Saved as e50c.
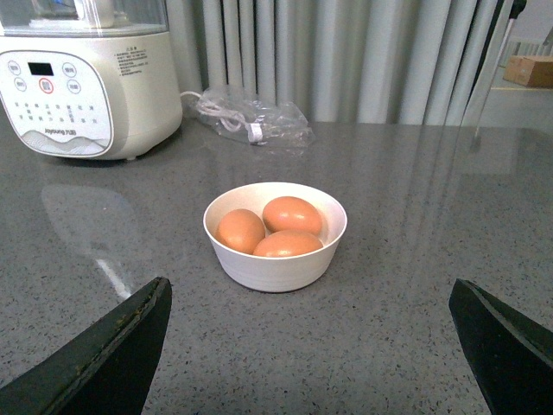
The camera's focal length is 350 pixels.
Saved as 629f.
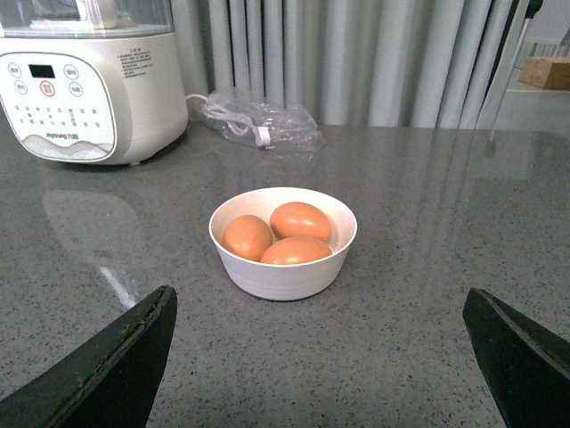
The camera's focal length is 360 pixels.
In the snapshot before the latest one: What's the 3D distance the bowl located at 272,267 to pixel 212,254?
Around 92 mm, point to point.
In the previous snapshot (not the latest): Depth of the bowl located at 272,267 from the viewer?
Approximately 244 mm.
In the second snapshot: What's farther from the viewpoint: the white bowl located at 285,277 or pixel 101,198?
Pixel 101,198 is deeper.
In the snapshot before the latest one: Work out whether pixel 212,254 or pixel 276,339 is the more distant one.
pixel 212,254
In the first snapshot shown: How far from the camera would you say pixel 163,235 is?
About 343 mm from the camera.
